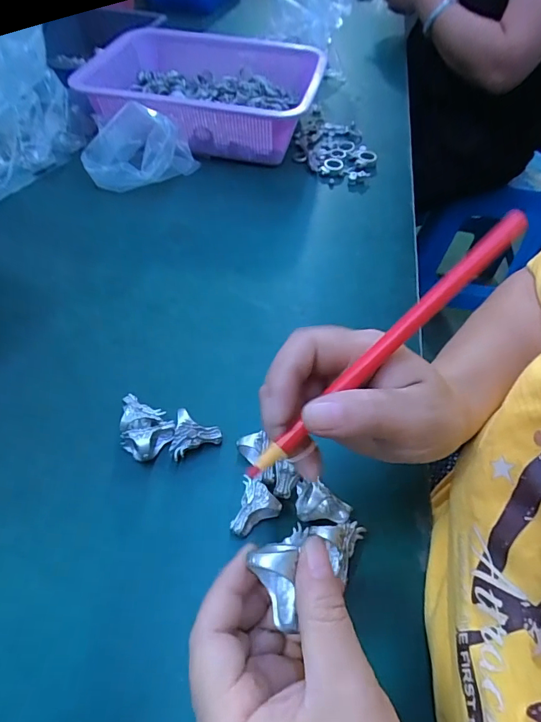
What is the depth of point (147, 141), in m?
0.466
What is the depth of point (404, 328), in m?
0.185
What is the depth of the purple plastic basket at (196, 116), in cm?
56.8
